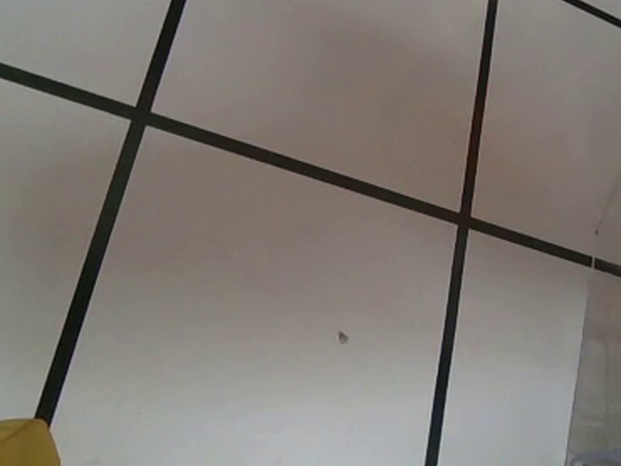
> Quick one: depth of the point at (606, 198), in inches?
8.8 in or so.
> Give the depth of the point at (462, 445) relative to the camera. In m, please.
Estimated at 0.187 m.
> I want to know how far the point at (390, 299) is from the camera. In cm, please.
19.0 cm or so.
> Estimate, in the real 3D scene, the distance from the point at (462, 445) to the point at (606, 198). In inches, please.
Roughly 4.0 in in a straight line.
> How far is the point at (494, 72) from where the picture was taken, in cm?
About 22.1 cm from the camera.
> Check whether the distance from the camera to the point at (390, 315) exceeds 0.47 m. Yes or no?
No.
